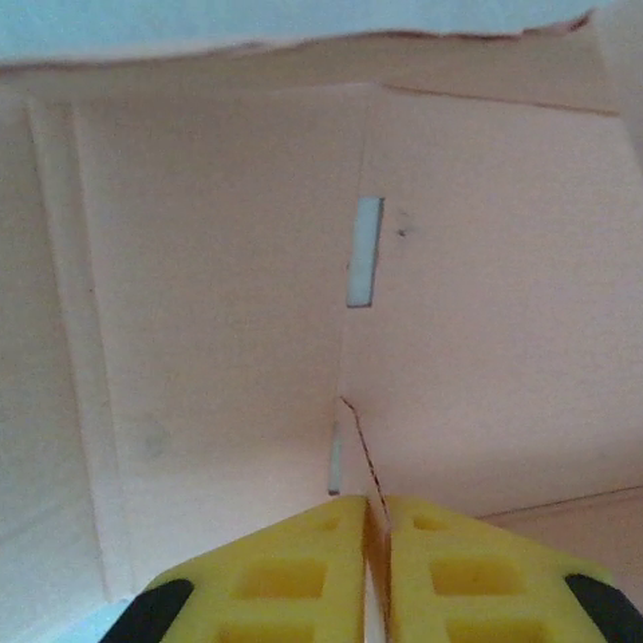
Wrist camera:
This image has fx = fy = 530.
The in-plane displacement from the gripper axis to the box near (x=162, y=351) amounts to 3.8 cm to the left and 2.7 cm up.
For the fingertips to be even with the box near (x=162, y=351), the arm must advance 1.4 cm.
